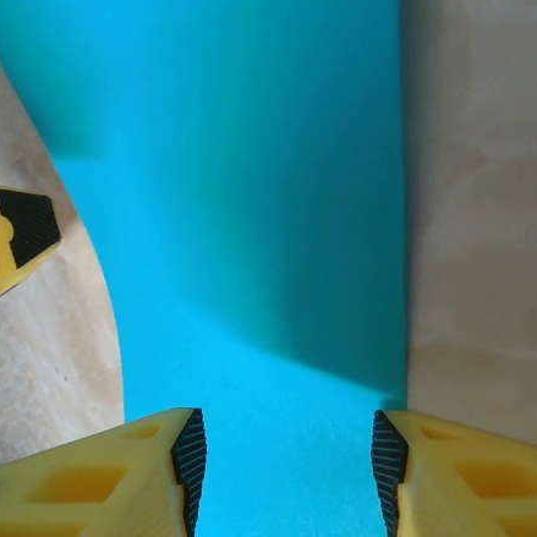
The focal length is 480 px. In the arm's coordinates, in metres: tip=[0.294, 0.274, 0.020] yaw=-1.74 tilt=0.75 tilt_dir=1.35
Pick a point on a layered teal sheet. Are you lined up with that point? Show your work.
Layered teal sheet: pixel (209, 91)
Going straight down, the gripper lands at: (327, 402)
Gap right in the image ≈ -0.030 m
Gap up in the image ≈ 0.061 m
Image right, in the arm's axes = (cos(yaw), sin(yaw)) = (cos(-1.74), sin(-1.74)) = (-0.168, -0.986)
Image up, in the arm's axes = (-sin(yaw), cos(yaw)) = (0.986, -0.168)
Move = gap right · image right + gap up · image up = -0.030 · (-0.168, -0.986) + 0.061 · (0.986, -0.168) = (0.065, 0.019) m
Target = tip + move = (0.294, 0.274) + (0.065, 0.019) = (0.359, 0.293) m
Distance to move = √(0.065² + 0.019²) = 0.068 m
Lined up (within 0.02 m)? 0.068 ≥ 0.02, so no
